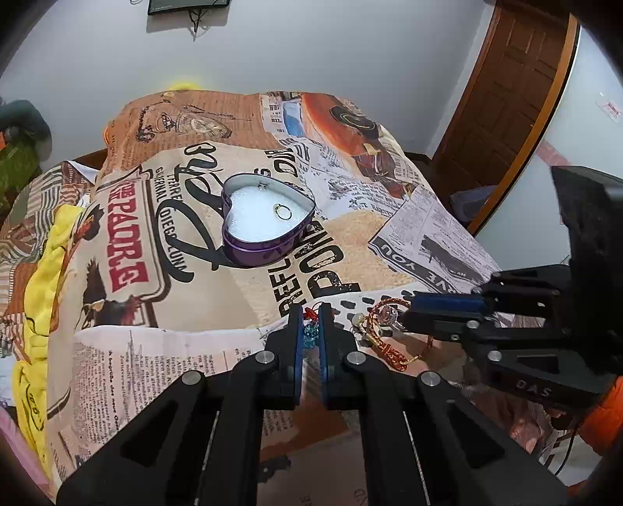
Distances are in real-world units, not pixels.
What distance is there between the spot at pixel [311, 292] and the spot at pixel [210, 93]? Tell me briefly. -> ~669 mm
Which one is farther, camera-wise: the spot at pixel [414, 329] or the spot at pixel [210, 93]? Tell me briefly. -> The spot at pixel [210, 93] is farther.
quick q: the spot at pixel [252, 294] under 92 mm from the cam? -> No.
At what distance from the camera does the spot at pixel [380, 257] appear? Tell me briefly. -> That's 234 mm.
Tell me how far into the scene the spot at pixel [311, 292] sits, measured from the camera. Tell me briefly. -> Close to 184 mm.
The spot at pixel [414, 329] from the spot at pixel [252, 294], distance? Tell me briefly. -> Around 134 mm, point to point.
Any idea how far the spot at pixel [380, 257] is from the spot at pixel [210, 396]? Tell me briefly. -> 204 mm or so.
